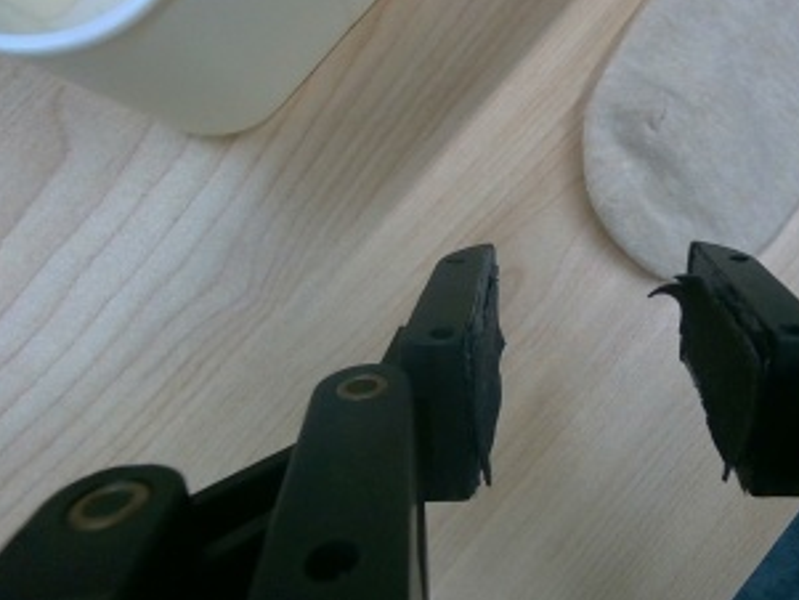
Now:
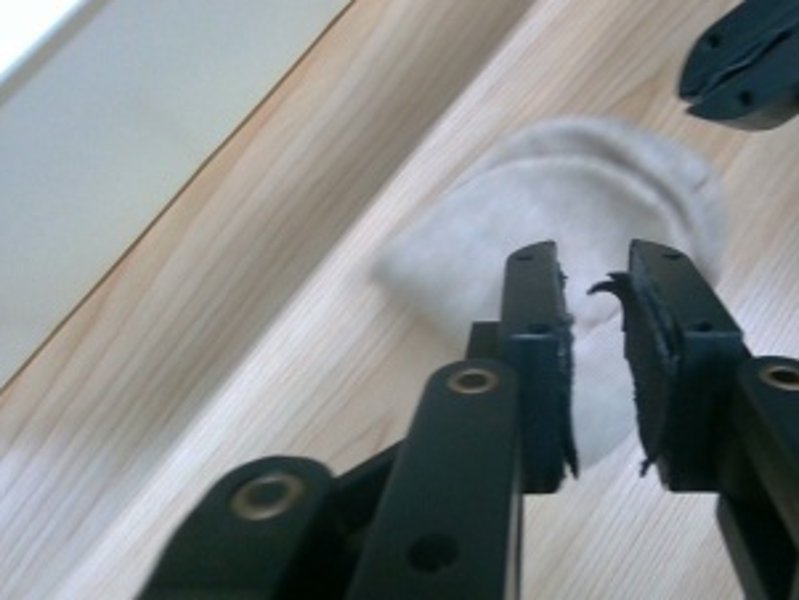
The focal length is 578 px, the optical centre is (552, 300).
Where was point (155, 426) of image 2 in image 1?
[421, 136]
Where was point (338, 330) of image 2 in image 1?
[581, 69]
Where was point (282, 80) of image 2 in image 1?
out of view
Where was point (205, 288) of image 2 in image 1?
[466, 15]
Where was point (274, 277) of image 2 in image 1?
[527, 13]
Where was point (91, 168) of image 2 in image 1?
out of view
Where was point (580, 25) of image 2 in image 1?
out of view
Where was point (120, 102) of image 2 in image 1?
out of view
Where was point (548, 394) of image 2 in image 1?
on the gripper
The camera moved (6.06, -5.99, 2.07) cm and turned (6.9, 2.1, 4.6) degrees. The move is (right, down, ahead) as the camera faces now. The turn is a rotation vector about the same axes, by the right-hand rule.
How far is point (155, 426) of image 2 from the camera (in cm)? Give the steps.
In image 1: (421, 136)
Lens distortion: small
Without the rotation = (421, 136) rotated by (-6.9, -2.1, -4.6) degrees = (392, 219)
Shift in x = 392 − 155 = 237 px
Pixels from centre = 392 − 552 = -160 px
Depth = (focal length × move right − pixels from centre × move ahead) / shift = (578 × 6.06 − (-160) × 2.07) / 237 = (3502.68 − (-331.2)) / 237 = 3833.88 / 237 = 16.2 cm
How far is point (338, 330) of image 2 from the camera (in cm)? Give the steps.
In image 1: (581, 69)
Lens distortion: small
Without the rotation = (581, 69) rotated by (-6.9, -2.1, -4.6) degrees = (544, 146)
Shift in x = 544 − 338 = 206 px
Pixels from centre = 544 − 552 = -8 px
Depth = (focal length × move right − pixels from centre × move ahead) / shift = (578 × 6.06 − (-8) × 2.07) / 206 = (3502.68 − (-16.56)) / 206 = 3519.24 / 206 = 17.1 cm
